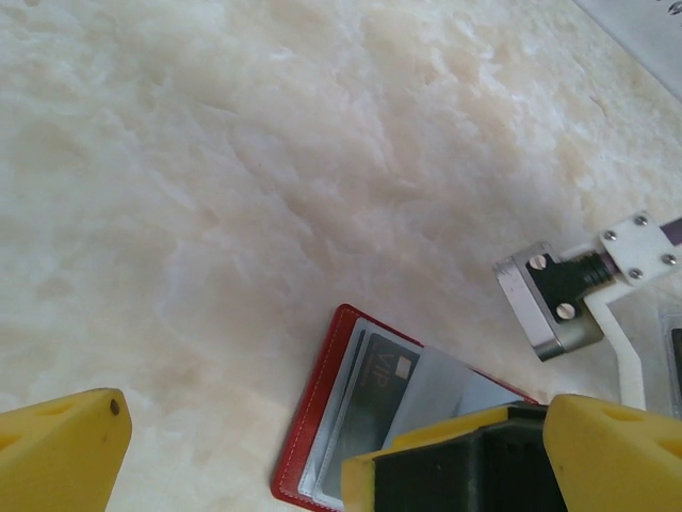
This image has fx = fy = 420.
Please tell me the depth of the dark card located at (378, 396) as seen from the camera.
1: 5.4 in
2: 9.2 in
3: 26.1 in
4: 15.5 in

2

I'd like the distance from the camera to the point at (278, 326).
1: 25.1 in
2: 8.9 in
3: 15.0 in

2

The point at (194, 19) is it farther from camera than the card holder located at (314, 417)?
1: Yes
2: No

1

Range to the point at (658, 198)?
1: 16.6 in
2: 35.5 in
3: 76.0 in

1

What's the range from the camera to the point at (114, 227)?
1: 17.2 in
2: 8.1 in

2

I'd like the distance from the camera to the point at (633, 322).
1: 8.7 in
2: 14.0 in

2

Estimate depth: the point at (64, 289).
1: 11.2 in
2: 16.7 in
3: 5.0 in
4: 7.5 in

4

